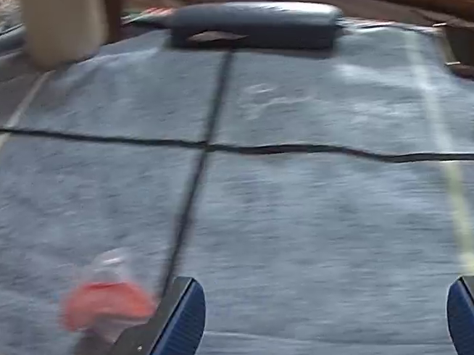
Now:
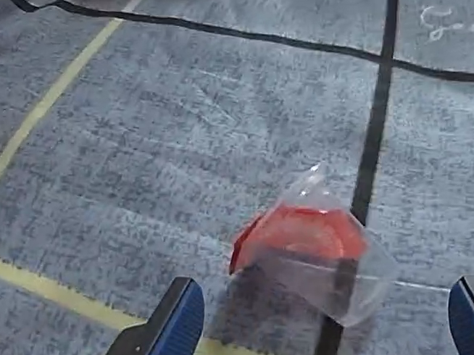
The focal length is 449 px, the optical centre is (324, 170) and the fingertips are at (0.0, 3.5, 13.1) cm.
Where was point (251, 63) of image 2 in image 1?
[98, 164]
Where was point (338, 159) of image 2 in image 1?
[157, 238]
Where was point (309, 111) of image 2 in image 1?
[139, 201]
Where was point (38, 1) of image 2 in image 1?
out of view
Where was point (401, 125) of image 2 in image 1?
[211, 203]
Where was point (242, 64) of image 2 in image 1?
[91, 166]
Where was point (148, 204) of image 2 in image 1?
[25, 286]
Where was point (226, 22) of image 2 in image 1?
[83, 129]
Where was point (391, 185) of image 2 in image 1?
[197, 255]
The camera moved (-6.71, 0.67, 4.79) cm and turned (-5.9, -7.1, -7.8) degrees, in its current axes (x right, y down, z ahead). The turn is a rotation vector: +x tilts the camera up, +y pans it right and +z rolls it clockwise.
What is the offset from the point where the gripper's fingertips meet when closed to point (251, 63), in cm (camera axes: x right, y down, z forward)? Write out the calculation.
In image 1: (98, 164)
Lens distortion: too large to triangulate
Depth ≈ 21.5 cm
Right of the camera ≈ -3.6 cm
Down from the camera ≈ -5.3 cm
From the fingertips = (right, down, depth) - fingertips = (-3.6, -5.3, 21.5) - (0.0, 3.5, 13.1) = (-3.6, -8.8, 8.4) cm
Between the fingers? no
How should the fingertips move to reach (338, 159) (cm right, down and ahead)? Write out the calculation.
In image 1: (157, 238)
Lens distortion: too large to triangulate
Depth ≈ 18.2 cm
Right of the camera = (x - centre x) · depth / focal length = (338 - 324) · 18.2 / 449 = 0.6 cm
Down from the camera = (y - centre y) · depth / focal length = (159 - 170) · 18.2 / 449 = -0.4 cm
From the fingertips = (right, down, depth) - fingertips = (0.6, -0.4, 18.2) - (0.0, 3.5, 13.1) = (0.6, -3.9, 5.1) cm
Between the fingers? no
